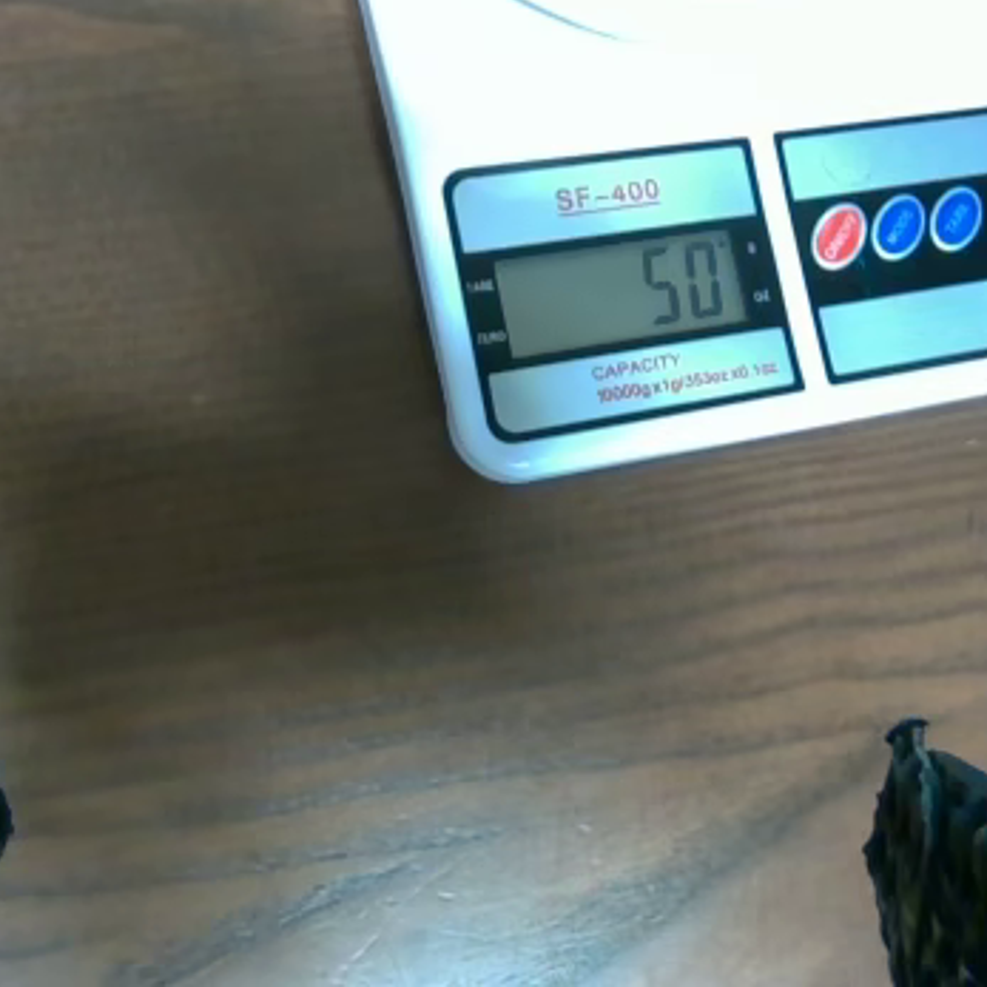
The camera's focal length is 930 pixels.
The straight-line distance between the gripper tips and the display at x=649, y=288 is 0.126 metres.
In my own camera frame, to point at the white scale at x=752, y=223 I have to go up.
The white scale at x=752, y=223 lies ahead of the gripper tips, along the gripper axis, by 0.127 metres.
The lateral shift required before the jaws line up with the white scale at x=752, y=223 is 0.065 metres right.
